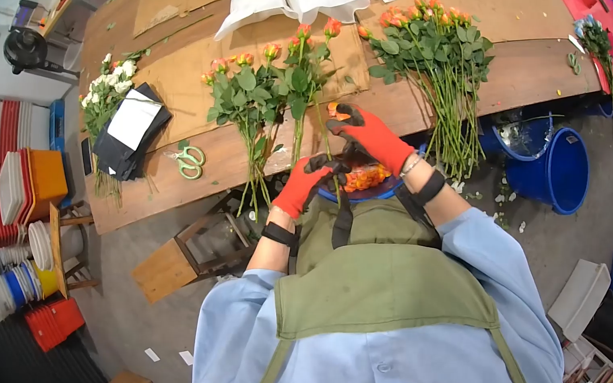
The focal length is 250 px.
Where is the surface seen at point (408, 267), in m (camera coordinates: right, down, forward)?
(0.126, 0.095, 0.279)

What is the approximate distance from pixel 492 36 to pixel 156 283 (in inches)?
61.26

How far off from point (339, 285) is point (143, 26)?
1.094 meters

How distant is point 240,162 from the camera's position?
650 mm

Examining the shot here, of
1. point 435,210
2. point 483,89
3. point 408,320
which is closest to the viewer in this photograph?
point 408,320

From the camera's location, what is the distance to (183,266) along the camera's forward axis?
2.698ft

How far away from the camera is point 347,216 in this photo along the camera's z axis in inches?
17.66

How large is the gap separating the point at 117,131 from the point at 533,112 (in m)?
1.702

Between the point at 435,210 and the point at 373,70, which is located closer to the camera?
the point at 435,210

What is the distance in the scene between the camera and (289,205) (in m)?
0.454

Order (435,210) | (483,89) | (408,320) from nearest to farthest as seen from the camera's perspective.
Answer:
(408,320) < (435,210) < (483,89)

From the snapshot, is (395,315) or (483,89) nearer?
(395,315)

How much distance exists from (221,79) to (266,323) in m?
0.598

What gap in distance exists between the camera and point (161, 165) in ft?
2.229

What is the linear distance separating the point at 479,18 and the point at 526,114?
2.107ft

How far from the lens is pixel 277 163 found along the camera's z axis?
25.02 inches

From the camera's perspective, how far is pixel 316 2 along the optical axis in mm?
470

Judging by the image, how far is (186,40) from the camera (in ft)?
2.071

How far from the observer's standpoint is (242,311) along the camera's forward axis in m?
0.341

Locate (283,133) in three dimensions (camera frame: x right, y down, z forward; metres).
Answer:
(-0.060, -0.153, 0.637)

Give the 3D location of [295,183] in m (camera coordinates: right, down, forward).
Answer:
(-0.020, -0.014, 0.457)

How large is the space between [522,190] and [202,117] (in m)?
1.762

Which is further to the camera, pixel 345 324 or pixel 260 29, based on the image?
pixel 260 29
